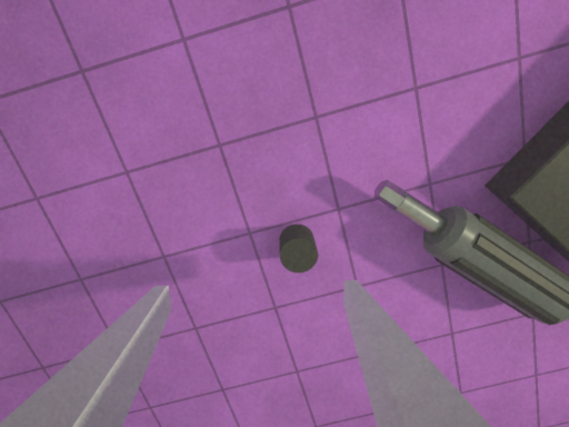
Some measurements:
> depth from camera for the cap at <298, 248>
(in millimetres) Leave out the unit.
156
> At what distance from the camera does the screwdriver at <486, 256> appear (millimetres)? Leave out the unit.
151
> Any idea how far the point at <139, 138> is from the cap at <298, 248> (millimetres)? Leave out the unit.
82
> How far back from the lens is the point at <415, 175> (millimetres)? Leave out the unit.
164
